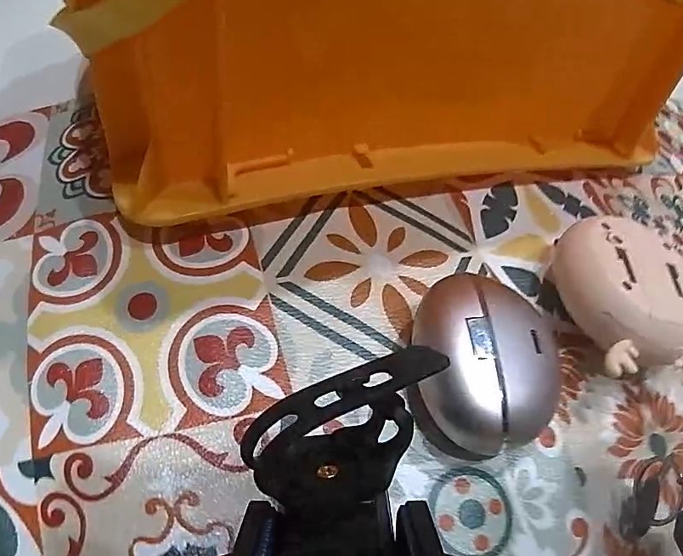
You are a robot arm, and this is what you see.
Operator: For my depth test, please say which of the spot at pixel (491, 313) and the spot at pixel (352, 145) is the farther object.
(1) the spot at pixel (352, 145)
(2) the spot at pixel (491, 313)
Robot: 1
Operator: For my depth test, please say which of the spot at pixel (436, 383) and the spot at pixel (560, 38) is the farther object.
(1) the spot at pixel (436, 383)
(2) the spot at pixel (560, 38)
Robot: 2
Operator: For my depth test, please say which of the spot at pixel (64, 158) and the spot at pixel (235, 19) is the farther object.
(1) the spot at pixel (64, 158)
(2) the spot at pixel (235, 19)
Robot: 1
